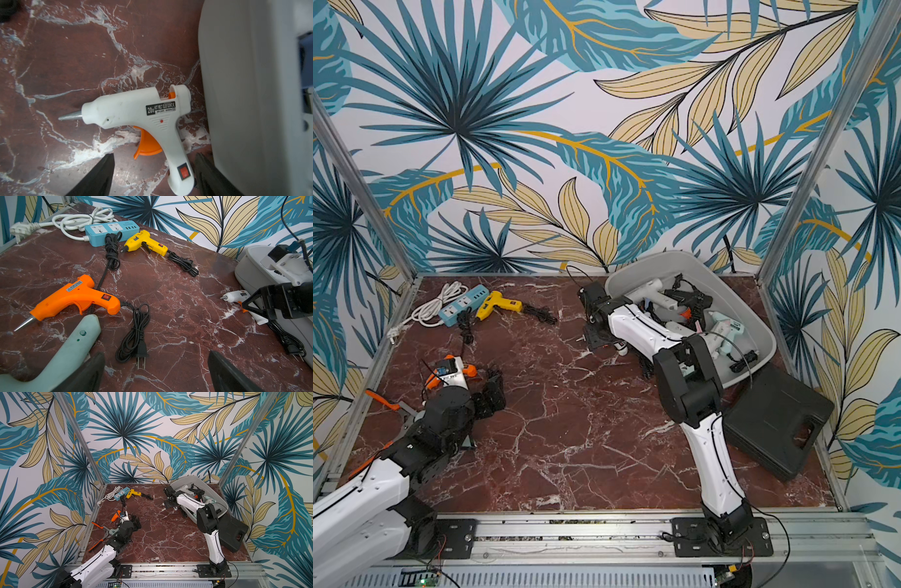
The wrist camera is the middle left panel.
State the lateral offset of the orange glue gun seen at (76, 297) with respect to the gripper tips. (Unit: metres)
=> 0.14 m left
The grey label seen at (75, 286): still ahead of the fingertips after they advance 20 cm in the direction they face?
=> no
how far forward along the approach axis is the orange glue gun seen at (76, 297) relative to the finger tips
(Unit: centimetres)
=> 11 cm
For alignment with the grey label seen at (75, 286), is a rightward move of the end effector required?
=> no
